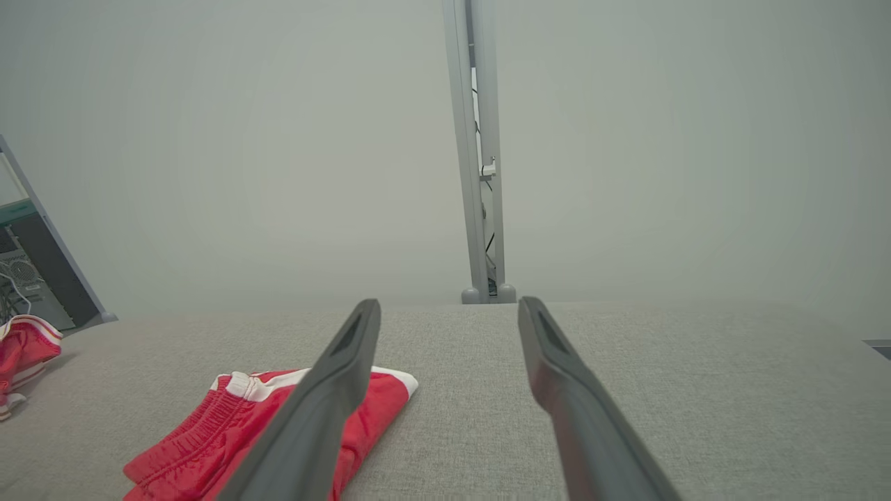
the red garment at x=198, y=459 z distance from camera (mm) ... 218
